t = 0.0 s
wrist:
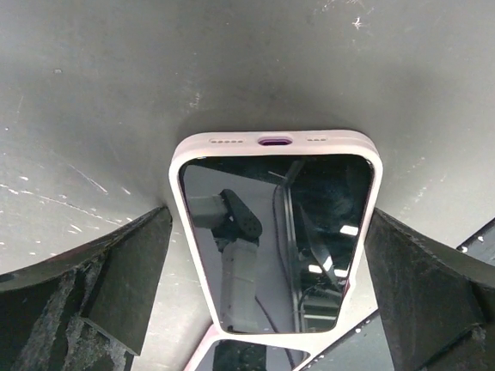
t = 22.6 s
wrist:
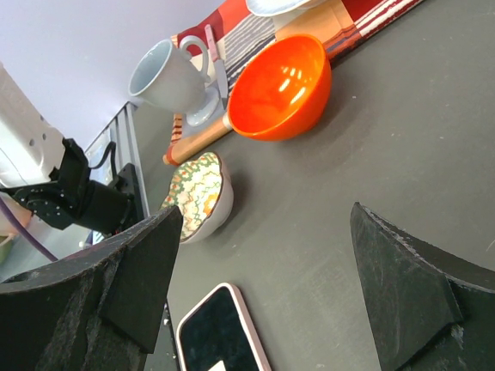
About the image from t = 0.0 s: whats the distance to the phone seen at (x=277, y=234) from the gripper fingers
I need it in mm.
13 millimeters

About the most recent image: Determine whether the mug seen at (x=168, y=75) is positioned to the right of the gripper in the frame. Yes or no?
No

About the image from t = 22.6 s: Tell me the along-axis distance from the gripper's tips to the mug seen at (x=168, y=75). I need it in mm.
263 millimeters

